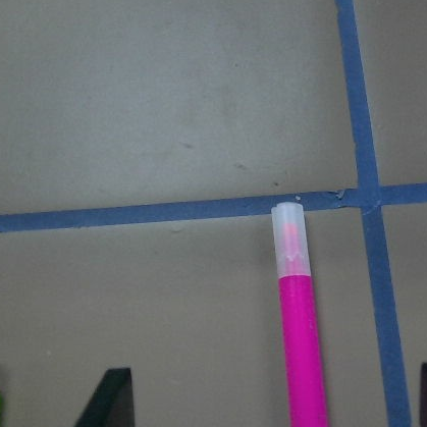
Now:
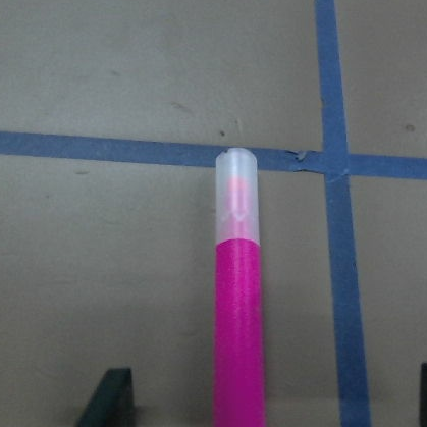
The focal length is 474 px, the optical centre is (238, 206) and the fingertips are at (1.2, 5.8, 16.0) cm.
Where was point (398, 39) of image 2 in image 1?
[419, 71]
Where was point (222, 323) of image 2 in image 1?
[289, 345]
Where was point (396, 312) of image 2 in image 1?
out of view
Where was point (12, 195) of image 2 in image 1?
[130, 255]
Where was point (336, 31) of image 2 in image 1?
[363, 74]
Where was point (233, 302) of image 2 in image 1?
[295, 328]
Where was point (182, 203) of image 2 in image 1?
[252, 246]
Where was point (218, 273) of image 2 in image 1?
[282, 304]
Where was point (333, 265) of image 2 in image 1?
[373, 287]
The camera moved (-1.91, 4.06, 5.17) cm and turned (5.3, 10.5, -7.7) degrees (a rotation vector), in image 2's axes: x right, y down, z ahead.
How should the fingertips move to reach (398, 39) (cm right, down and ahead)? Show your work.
Same point in image 1: (419, 71)
Lens distortion: small
Without the rotation = (419, 71) rotated by (-5.3, -10.5, 7.7) degrees = (335, 141)
Disparity in y = 141 - 39 = 102 px
Pixels from centre = 141 - 206 = -65 px
Depth = (focal length * move down - pixels from centre * move ahead) / disparity = (474 * 4.06 - (-65) * 5.17) / 102 = (1924.44 - (-336.05)) / 102 = 2260.49 / 102 = 22.2 cm
Right of the camera = (x - centre x) * depth / focal length = (398 - 238) * 22.2 / 474 = 7.5 cm
Down from the camera = (y - centre y) * depth / focal length = (39 - 206) * 22.2 / 474 = -7.8 cm
Offset = (right, down, depth) - fingertips = (7.5, -7.8, 22.2) - (1.2, 5.8, 16.0) = (6.3, -13.6, 6.2) cm
Would closing now pinch that exact spot? no
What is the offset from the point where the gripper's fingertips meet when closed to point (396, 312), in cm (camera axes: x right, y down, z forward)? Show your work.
Same point in image 1: out of view, so can't triangulate
Estimated depth: about 16.7 cm
Right of the camera = (x - centre x) * depth / focal length = (396 - 238) * 16.7 / 474 = 5.6 cm
Down from the camera = (y - centre y) * depth / focal length = (312 - 206) * 16.7 / 474 = 3.7 cm
Offset = (right, down, depth) - fingertips = (5.6, 3.7, 16.7) - (1.2, 5.8, 16.0) = (4.4, -2.1, 0.7) cm
Would closing now pinch that exact spot? no
